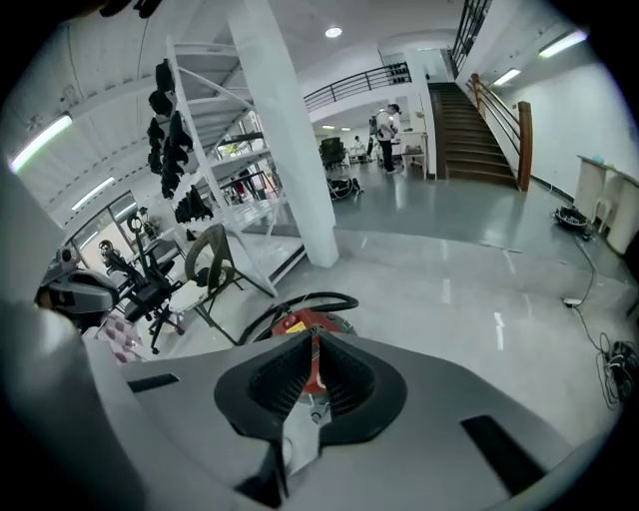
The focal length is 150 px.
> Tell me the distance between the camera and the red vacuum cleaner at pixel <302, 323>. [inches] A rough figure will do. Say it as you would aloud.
Eighteen inches
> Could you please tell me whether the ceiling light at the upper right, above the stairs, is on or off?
It is on.
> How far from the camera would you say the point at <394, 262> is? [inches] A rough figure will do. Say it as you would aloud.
Forty-three inches
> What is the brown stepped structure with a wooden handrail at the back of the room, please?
It is a staircase leading to an upper level.
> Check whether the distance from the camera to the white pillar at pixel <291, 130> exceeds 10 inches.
Yes
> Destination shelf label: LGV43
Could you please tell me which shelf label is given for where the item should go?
LGV43
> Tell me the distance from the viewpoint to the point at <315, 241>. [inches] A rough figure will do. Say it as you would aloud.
Forty-eight inches
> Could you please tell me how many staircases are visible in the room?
One staircase
